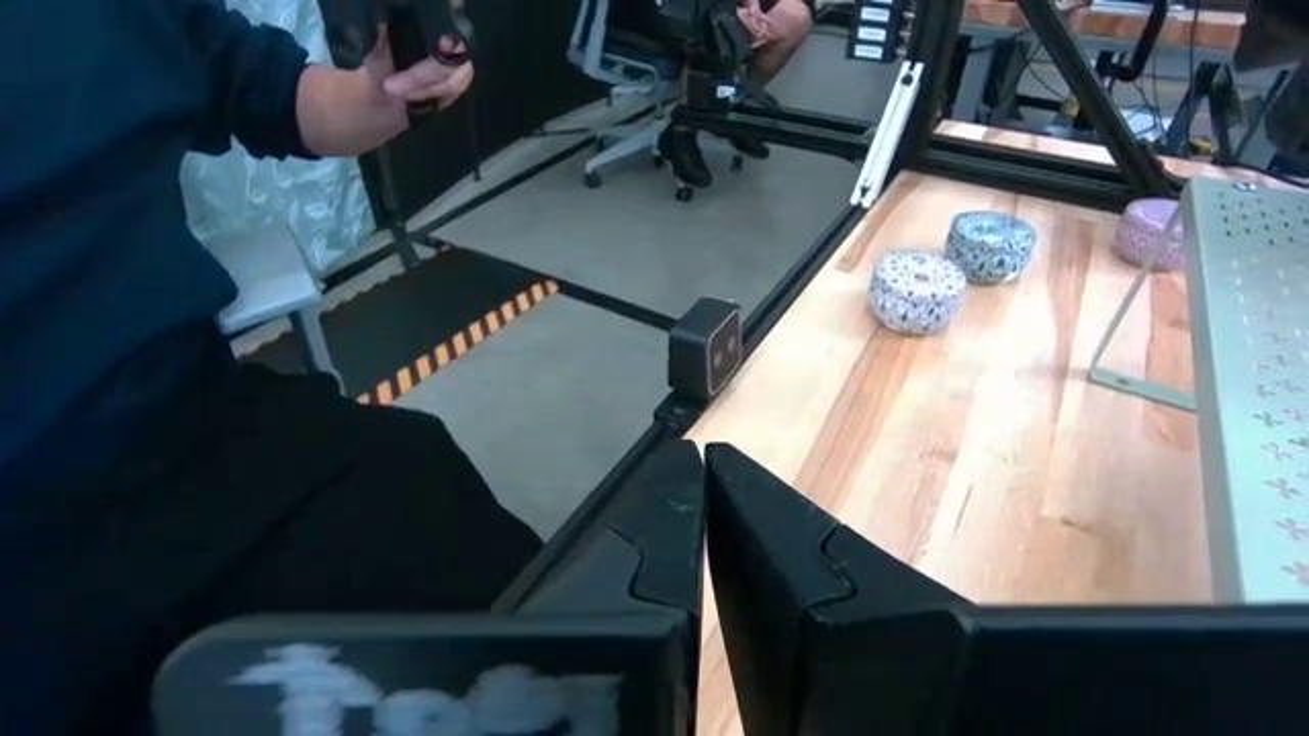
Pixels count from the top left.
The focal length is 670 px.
How wide should I open the fingers to get around the squat round holder located at (915, 295)?
Answer:
roughly 0.059 m
Which is farther from the spot the photo was taken from, the purple patterned holder located at (1148, 215) or the squat round holder located at (915, 295)?
Answer:
the purple patterned holder
